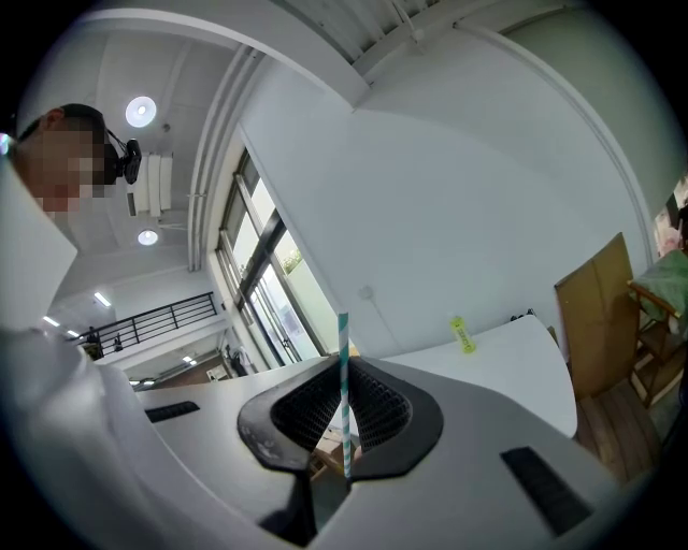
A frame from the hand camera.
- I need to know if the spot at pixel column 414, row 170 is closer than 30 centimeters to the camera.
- no
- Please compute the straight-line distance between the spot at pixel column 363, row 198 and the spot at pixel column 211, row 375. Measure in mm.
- ~6811 millimeters
